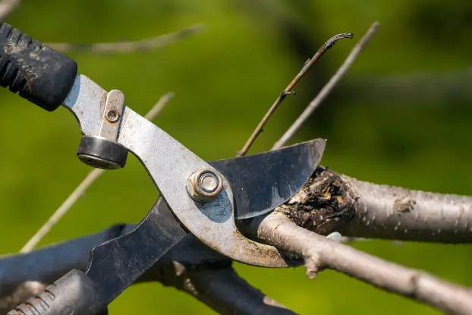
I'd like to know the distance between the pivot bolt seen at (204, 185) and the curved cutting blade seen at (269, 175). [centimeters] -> Roughly 3.8 centimeters in a straight line.
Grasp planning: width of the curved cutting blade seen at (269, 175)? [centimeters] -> Looks like 2.7 centimeters.
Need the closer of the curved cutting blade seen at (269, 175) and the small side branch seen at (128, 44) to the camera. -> Should be the curved cutting blade.
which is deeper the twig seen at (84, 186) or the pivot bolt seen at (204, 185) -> The twig is further away.
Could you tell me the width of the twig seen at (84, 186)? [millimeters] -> That'd be about 5 millimeters.
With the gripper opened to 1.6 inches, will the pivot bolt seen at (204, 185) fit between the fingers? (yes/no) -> Yes
